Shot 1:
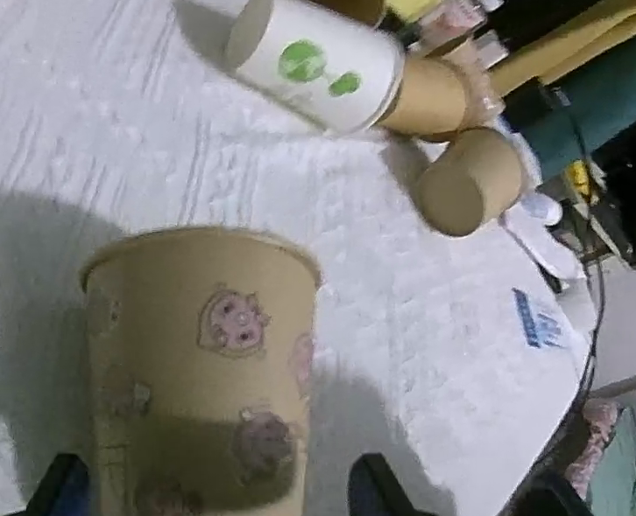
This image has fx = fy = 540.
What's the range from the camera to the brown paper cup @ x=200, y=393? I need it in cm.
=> 11.7 cm.
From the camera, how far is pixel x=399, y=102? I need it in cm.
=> 35.8 cm.
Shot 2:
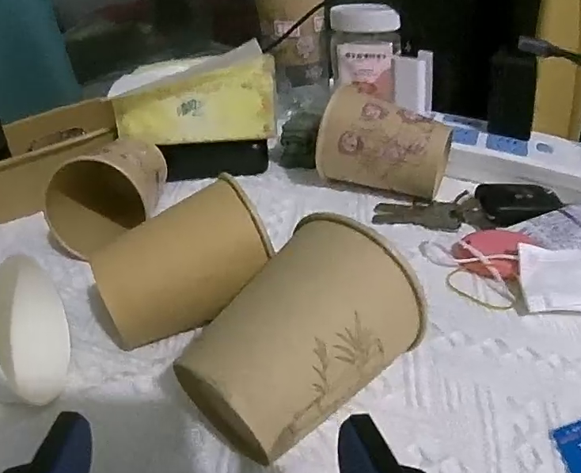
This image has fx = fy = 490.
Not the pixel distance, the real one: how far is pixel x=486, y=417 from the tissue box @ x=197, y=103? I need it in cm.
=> 28.0 cm.
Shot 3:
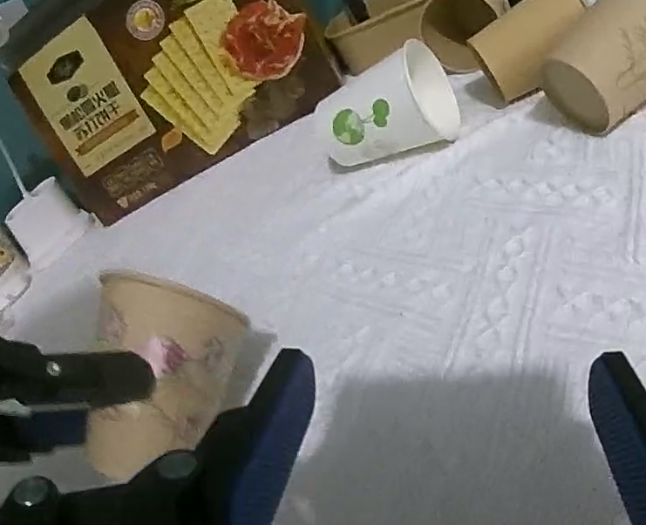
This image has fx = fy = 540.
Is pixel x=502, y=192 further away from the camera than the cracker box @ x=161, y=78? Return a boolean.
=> False
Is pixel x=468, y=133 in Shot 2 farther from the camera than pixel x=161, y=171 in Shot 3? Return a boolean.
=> False
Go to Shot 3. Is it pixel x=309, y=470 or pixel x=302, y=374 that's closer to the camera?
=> Pixel x=302, y=374.
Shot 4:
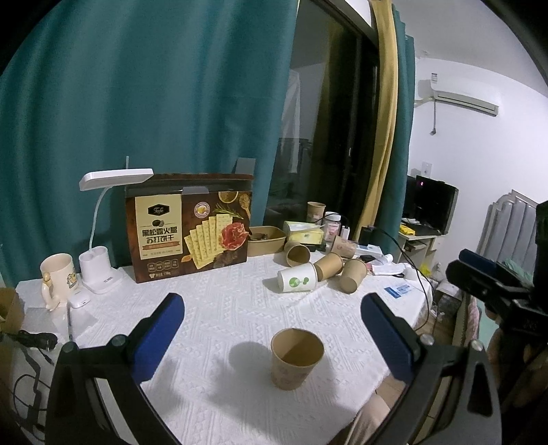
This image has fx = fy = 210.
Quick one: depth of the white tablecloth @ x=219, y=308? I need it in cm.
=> 42.0 cm.
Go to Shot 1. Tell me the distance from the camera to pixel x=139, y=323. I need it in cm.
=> 12.0 cm.
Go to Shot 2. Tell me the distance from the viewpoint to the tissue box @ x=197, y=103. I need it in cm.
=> 34.6 cm.
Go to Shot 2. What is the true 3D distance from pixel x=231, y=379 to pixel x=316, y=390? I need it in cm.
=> 2.9 cm.
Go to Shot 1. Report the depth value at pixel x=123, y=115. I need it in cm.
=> 22.0 cm.
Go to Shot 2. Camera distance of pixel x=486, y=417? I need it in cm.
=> 18.9 cm.
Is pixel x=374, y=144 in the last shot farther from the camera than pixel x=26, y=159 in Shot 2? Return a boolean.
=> True
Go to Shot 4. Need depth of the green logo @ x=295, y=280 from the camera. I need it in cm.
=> 48.2 cm.
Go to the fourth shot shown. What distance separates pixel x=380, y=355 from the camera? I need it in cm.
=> 32.0 cm.
